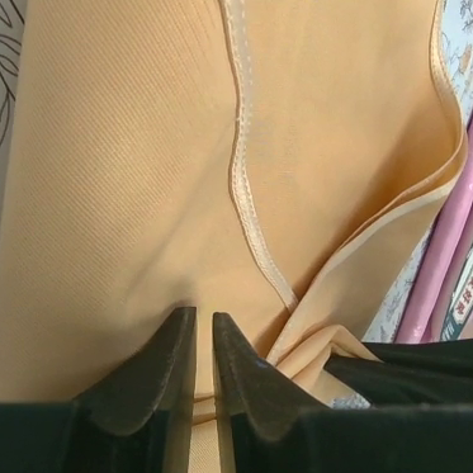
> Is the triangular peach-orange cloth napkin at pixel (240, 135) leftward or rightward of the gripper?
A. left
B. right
B
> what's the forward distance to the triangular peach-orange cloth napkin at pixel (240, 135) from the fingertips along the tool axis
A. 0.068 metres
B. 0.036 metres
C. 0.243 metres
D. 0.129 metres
B
